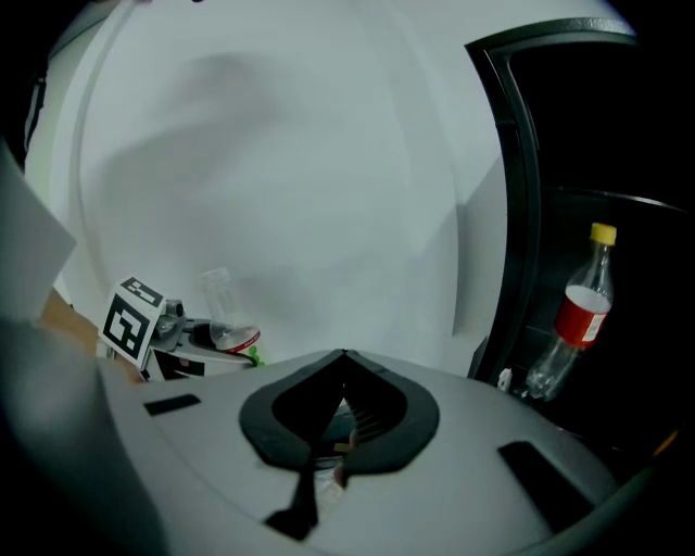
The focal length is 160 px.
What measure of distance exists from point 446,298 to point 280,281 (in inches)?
20.62

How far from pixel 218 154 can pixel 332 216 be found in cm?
29.4

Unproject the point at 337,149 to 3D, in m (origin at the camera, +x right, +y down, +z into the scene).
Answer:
(-0.027, -0.317, 0.361)

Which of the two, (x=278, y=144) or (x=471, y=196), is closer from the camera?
(x=278, y=144)

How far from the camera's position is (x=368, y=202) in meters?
0.433

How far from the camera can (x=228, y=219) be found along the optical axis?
0.283m

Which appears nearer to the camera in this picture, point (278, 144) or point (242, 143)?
point (242, 143)

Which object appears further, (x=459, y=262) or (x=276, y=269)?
(x=459, y=262)

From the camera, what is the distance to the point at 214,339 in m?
0.173

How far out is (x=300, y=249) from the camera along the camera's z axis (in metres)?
0.369

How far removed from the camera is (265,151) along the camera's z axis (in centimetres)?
28.6

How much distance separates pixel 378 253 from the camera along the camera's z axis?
479 mm

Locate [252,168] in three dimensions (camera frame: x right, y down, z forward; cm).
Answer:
(-20.2, -22.1, 28.3)

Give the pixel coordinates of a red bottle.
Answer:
[577,316]

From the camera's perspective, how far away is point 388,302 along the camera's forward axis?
534 mm

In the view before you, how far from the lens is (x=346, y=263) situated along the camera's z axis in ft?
1.426

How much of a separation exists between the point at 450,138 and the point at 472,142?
0.067m

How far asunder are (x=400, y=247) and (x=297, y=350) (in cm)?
43.8
